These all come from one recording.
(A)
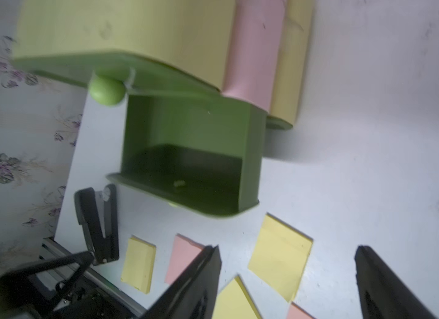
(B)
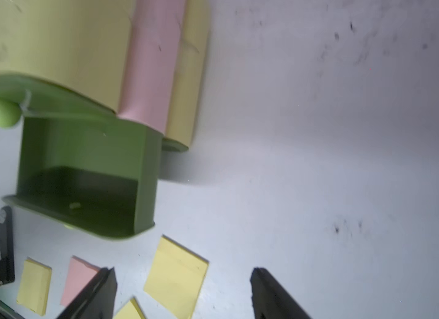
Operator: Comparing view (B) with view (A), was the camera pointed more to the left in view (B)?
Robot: No
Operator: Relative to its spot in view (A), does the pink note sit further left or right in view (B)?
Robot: Left
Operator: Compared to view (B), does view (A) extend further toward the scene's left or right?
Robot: Left
